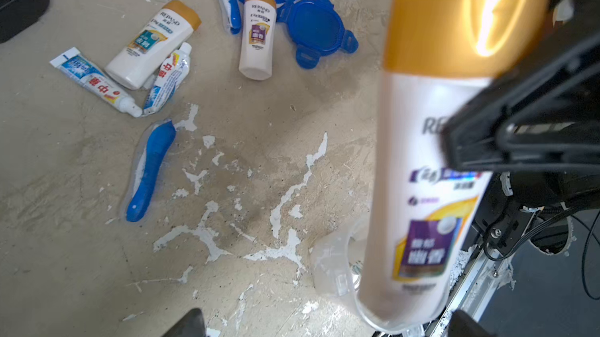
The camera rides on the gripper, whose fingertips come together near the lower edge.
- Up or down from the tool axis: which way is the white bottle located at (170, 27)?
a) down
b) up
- b
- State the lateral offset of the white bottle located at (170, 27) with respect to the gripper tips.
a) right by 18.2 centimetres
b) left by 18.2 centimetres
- b
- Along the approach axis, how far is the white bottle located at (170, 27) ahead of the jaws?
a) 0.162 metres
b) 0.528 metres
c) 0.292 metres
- c
